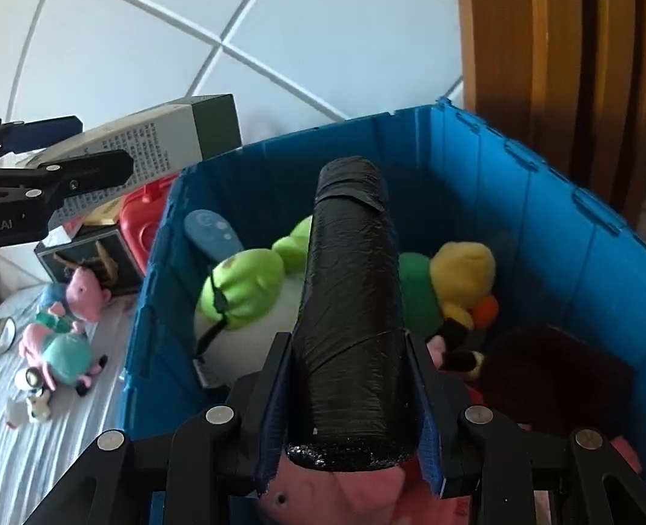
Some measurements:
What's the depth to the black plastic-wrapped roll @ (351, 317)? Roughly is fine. roughly 11 cm
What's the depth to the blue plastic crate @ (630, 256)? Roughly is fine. roughly 22 cm
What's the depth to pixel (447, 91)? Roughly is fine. roughly 66 cm
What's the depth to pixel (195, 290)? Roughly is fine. roughly 36 cm
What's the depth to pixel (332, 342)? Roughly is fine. roughly 11 cm
